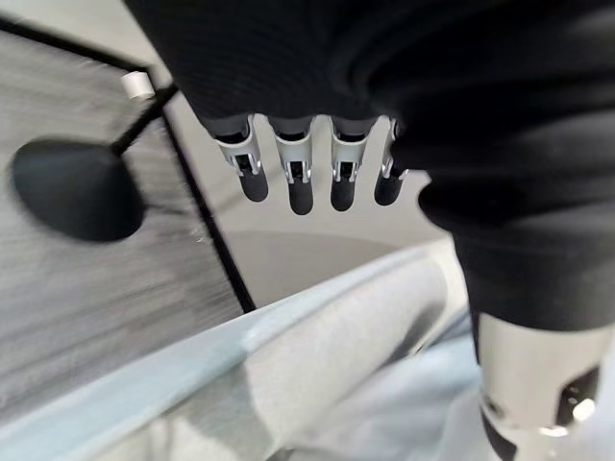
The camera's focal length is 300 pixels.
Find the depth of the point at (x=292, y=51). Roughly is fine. 6 cm
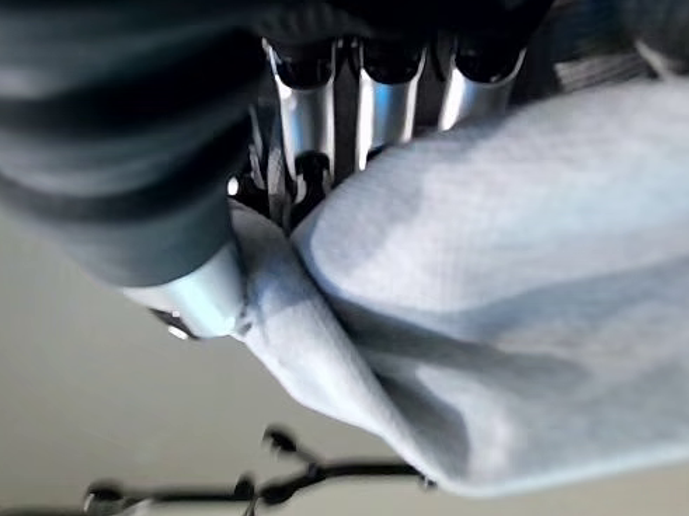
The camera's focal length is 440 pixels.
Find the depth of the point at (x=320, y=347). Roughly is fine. 9 cm
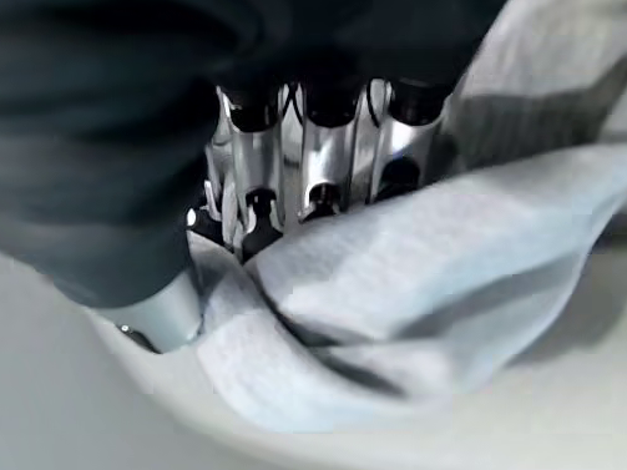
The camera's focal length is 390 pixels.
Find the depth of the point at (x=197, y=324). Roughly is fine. 9 cm
